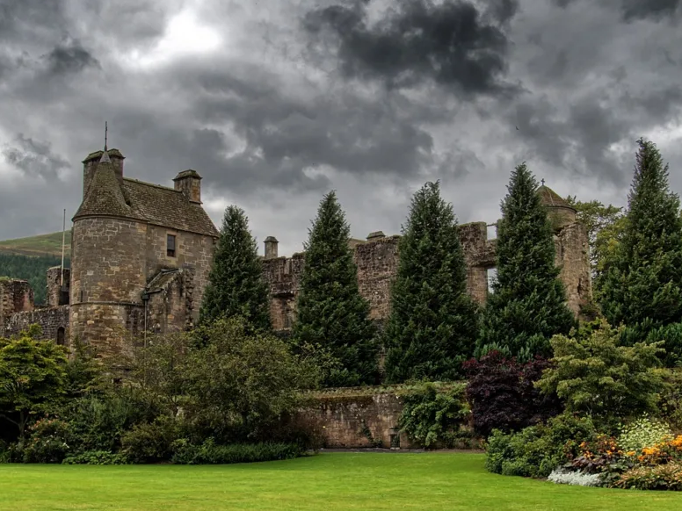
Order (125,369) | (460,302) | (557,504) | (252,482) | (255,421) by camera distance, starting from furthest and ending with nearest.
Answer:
(125,369) → (460,302) → (255,421) → (252,482) → (557,504)

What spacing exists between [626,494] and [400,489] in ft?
12.3

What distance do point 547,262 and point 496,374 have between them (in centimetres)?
1031

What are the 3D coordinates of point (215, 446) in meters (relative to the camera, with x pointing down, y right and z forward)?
(5.27, -3.46, 24.98)

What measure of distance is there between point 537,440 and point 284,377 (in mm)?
8857

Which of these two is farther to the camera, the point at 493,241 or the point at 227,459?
the point at 493,241

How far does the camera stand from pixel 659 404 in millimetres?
21137

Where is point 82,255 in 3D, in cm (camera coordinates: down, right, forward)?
(-2, -1181, 4102)

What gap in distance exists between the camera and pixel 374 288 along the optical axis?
40256 millimetres

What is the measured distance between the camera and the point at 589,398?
19.3 m

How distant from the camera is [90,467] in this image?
2345cm

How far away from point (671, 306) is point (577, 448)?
1290 cm

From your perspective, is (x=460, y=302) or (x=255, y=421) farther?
(x=460, y=302)

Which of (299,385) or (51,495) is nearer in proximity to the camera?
(51,495)

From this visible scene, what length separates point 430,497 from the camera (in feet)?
47.3

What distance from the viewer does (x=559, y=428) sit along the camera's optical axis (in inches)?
740

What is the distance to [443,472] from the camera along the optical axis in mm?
19016

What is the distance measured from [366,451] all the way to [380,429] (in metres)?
1.45

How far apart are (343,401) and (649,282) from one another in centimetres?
1070

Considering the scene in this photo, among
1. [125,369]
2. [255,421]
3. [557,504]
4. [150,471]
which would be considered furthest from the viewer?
[125,369]

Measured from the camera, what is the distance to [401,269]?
34849 mm

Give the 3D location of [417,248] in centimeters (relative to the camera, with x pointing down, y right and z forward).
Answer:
(-25, 295, 3476)

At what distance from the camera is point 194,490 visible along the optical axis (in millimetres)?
16037
